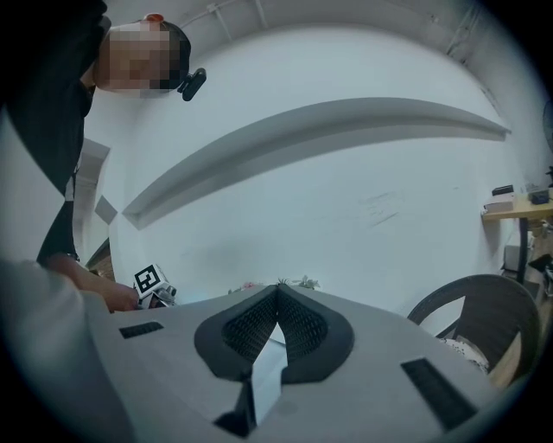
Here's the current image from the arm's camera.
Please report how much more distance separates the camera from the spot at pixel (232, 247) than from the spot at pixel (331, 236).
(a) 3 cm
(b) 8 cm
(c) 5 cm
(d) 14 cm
(b)
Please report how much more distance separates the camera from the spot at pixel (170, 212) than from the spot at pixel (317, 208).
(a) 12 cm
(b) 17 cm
(b)
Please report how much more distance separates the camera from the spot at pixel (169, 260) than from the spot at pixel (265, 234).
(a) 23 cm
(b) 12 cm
(b)
